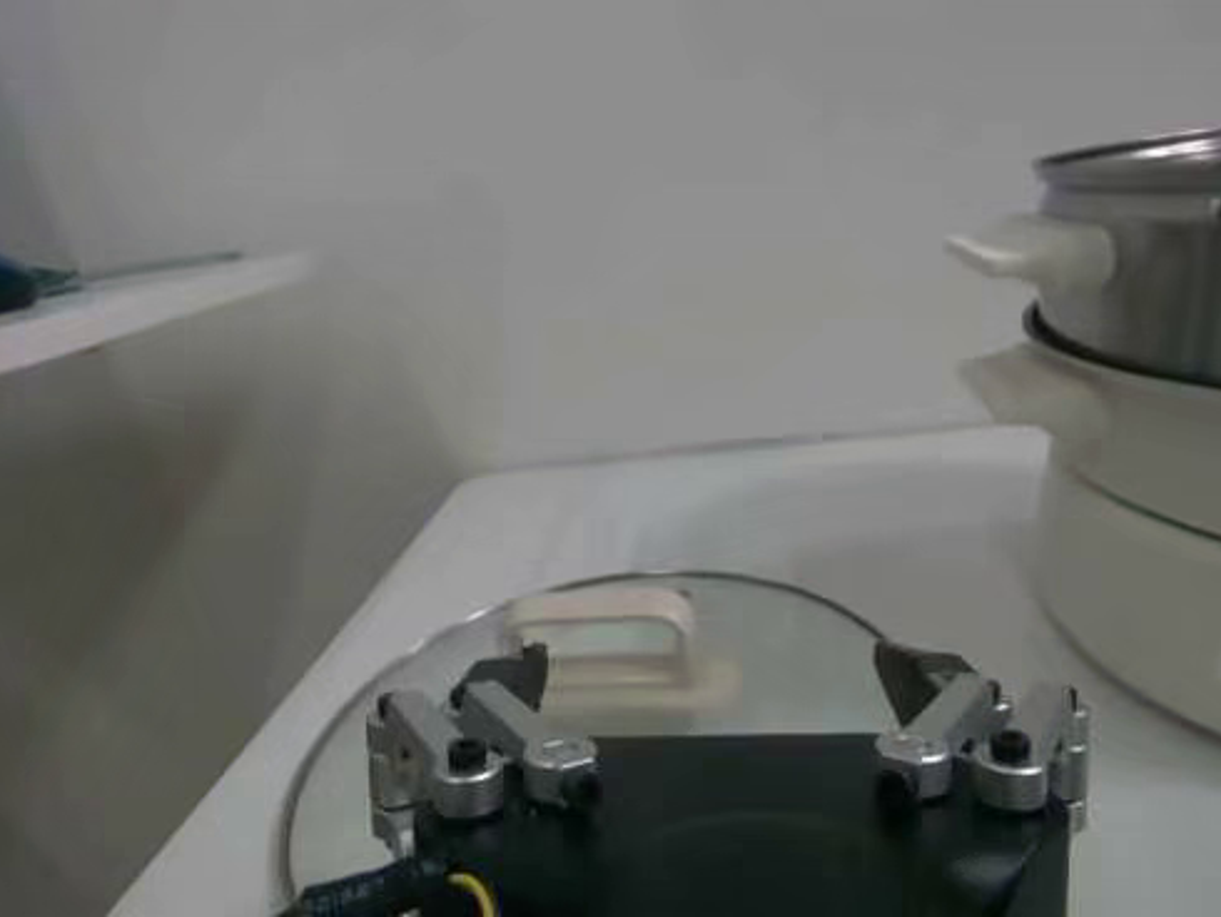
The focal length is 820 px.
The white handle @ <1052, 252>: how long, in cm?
7.0 cm
